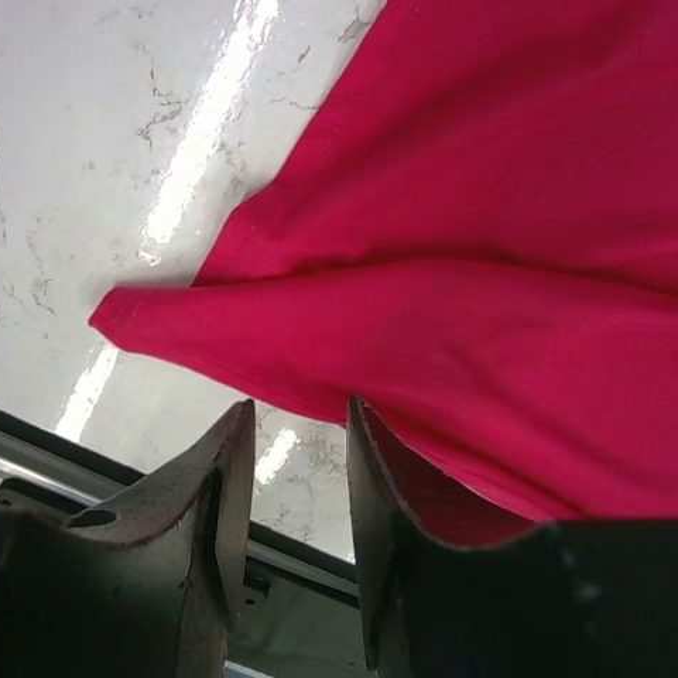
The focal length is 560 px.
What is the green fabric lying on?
The fabric is actually red, and it is lying on a shiny white surface with grey veins.

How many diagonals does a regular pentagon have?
A regular pentagon has five diagonals.

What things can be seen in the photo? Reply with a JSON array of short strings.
["cloth", "marble-patterned surface", "gripper jaws", "metal rail"]

Could you estimate how far the red t-shirt @ column 466, row 240 is from the fingertips of the gripper, in inches? A rough figure will do. Answer in JSON.
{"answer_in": 6}

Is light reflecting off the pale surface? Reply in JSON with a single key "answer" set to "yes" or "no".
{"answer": "yes"}

